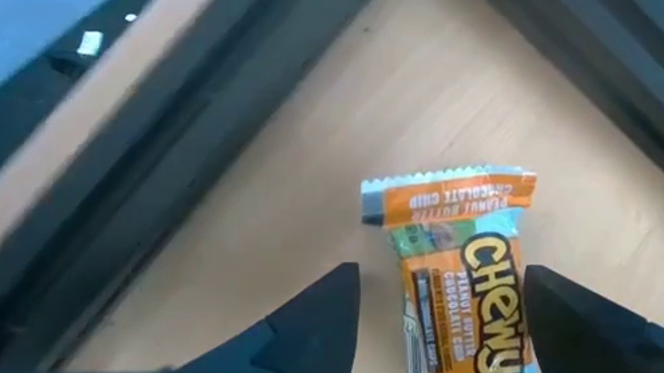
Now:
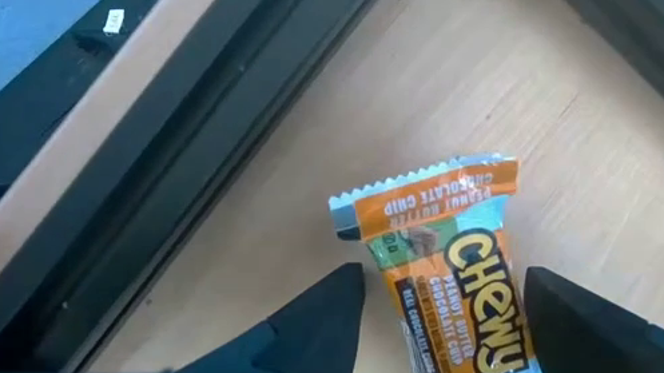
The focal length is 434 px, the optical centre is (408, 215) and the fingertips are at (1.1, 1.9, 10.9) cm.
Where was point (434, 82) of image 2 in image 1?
[402, 108]
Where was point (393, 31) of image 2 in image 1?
[360, 60]
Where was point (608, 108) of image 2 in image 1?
[563, 137]
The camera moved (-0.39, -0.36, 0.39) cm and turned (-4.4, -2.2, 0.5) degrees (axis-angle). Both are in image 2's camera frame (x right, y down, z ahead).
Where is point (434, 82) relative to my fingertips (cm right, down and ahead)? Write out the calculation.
Match in image 1: (402, 108)
Lens distortion: small
Without the rotation = (402, 108) rotated by (4.4, 2.2, -0.5) degrees = (418, 72)
Shift in x = 418 - 434 = -16 px
Pixels from centre = 418 - 408 = 10 px
Depth = (focal length * move right - pixels from centre * move ahead) / shift = (434 * (-0.39) - 10 * 0.39) / (-16) = (-169.26 - 3.9) / (-16) = -173.16 / (-16) = 10.8 cm
Right of the camera = (x - centre x) * depth / focal length = (434 - 408) * 10.8 / 434 = 0.6 cm
Down from the camera = (y - centre y) * depth / focal length = (82 - 215) * 10.8 / 434 = -3.3 cm
Offset = (right, down, depth) - fingertips = (0.6, -3.3, 10.8) - (1.1, 1.9, 10.9) = (-0.5, -5.2, -0.1) cm
If I closed now, would that point be between the fingertips? no
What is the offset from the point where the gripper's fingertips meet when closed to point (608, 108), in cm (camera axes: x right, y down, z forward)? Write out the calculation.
Match in image 1: (563, 137)
Lens distortion: small
Without the rotation = (563, 137) rotated by (4.4, 2.2, -0.5) degrees = (584, 99)
Shift in x = 584 - 608 = -24 px
Pixels from centre = 584 - 408 = 176 px
Depth = (focal length * move right - pixels from centre * move ahead) / shift = (434 * (-0.39) - 176 * 0.39) / (-24) = (-169.26 - 68.64) / (-24) = -237.9 / (-24) = 9.9 cm
Right of the camera = (x - centre x) * depth / focal length = (608 - 408) * 9.9 / 434 = 4.6 cm
Down from the camera = (y - centre y) * depth / focal length = (108 - 215) * 9.9 / 434 = -2.4 cm
Offset = (right, down, depth) - fingertips = (4.6, -2.4, 9.9) - (1.1, 1.9, 10.9) = (3.5, -4.3, -1.0) cm
If I closed now, would that point be between the fingertips? no
